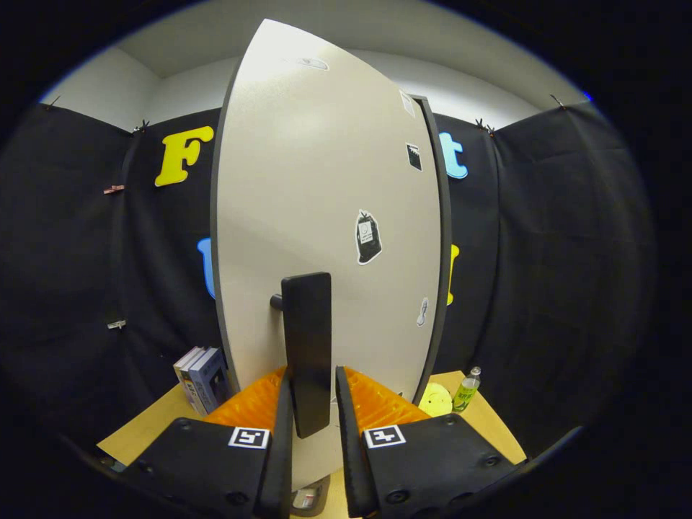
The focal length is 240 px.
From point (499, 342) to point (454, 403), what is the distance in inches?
20.73

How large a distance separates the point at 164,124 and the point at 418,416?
51.41 inches

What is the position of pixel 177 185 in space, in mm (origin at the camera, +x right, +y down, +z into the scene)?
(-653, -351, 720)

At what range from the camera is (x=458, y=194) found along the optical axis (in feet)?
2.97

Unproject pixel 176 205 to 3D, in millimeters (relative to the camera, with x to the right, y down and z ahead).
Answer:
(-654, -257, 730)

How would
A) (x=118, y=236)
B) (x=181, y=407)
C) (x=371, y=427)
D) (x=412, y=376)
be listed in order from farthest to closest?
(x=118, y=236)
(x=181, y=407)
(x=412, y=376)
(x=371, y=427)

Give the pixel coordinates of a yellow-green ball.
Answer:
[435,398]

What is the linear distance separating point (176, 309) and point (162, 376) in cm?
43.6

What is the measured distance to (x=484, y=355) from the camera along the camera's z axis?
937 mm

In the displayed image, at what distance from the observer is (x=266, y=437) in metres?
0.06

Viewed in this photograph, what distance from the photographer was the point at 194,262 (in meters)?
0.76

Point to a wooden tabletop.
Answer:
(151, 429)

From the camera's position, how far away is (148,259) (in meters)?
0.71

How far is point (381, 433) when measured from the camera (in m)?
0.06

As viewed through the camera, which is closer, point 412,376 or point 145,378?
point 412,376

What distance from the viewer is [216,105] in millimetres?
706

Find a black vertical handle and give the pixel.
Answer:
(308, 339)

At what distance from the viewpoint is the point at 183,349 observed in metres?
0.77

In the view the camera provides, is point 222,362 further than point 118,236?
No

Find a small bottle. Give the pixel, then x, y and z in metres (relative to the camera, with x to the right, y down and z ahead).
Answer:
(466, 389), at (0.362, 0.415, 0.513)

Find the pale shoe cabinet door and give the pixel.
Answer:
[298,180]

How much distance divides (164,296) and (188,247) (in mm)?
262
